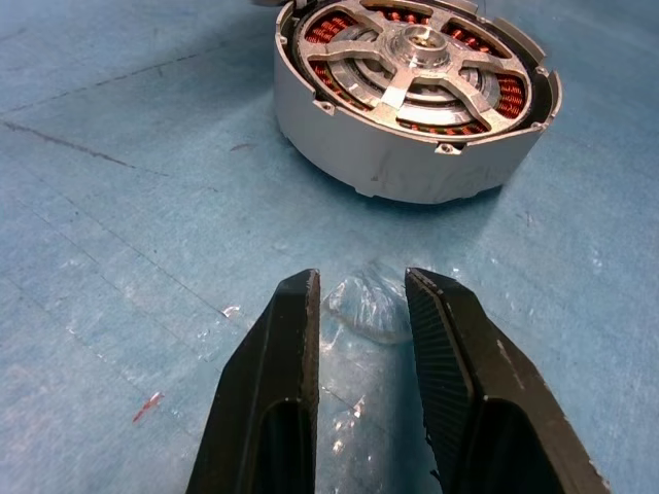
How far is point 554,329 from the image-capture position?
116mm

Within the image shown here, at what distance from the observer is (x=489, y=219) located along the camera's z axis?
0.139 m

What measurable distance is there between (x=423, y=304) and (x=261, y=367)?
3.8cm

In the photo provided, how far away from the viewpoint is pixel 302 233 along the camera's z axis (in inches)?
4.87

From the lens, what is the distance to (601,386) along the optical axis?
108 millimetres

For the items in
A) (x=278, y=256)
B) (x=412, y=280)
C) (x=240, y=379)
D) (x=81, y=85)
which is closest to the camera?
(x=240, y=379)

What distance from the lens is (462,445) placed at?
63 mm

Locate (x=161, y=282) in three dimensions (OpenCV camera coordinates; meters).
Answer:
(-0.044, 0.008, 0.107)

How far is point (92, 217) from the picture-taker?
115 mm

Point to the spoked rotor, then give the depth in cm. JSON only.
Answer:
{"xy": [416, 65], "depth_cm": 13.1}

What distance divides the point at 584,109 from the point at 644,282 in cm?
10.0

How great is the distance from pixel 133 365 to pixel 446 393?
0.228ft

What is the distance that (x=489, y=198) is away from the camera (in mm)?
145

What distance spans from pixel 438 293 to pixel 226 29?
0.166m

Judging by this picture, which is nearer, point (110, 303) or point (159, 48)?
point (110, 303)

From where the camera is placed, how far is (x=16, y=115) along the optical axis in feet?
0.440

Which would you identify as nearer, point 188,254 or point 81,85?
point 188,254

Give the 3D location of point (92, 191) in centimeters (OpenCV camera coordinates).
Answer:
(-7.1, -1.8, 12.1)
